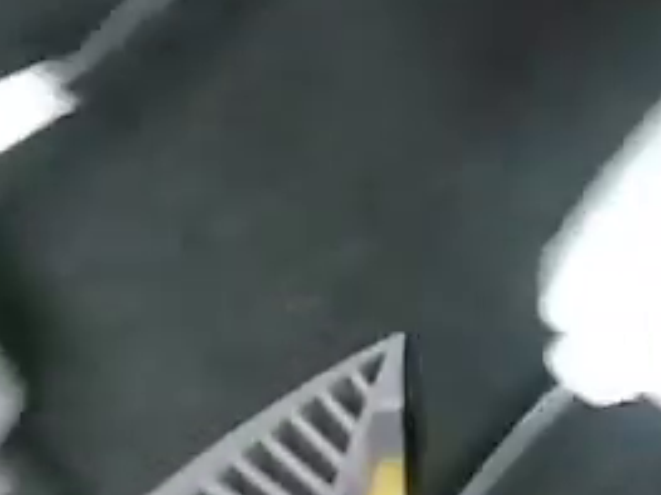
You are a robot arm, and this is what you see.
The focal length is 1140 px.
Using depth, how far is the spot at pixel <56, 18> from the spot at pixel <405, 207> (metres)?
0.055m
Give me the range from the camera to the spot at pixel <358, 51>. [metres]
0.158m
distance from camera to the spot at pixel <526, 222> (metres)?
0.161m
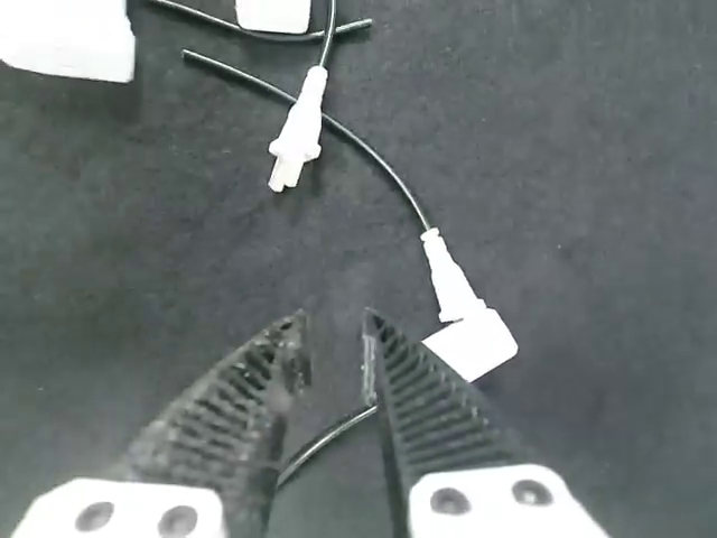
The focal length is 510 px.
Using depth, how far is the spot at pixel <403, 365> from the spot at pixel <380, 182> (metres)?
0.124m
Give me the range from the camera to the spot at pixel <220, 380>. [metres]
0.104m
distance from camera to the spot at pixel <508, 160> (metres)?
0.229m
